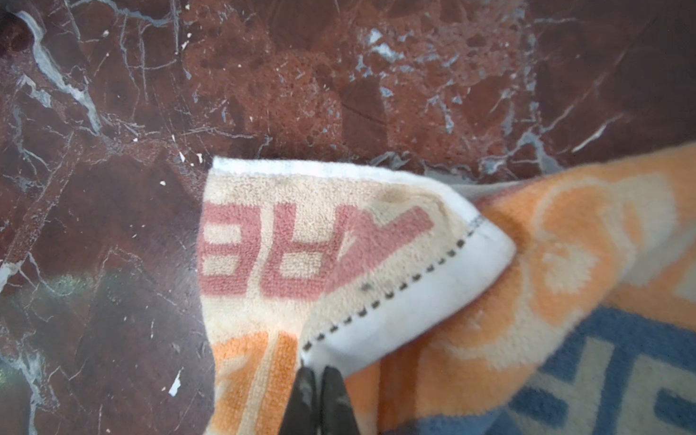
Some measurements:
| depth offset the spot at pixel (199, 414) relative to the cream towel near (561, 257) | 59 millimeters |
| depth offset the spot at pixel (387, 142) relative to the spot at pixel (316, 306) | 35 millimeters |
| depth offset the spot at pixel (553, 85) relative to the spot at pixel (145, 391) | -29 millimeters |
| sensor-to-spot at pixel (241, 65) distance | 156 millimeters |
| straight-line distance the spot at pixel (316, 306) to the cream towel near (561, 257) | 72 millimeters |
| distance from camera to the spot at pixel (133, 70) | 168 millimeters |
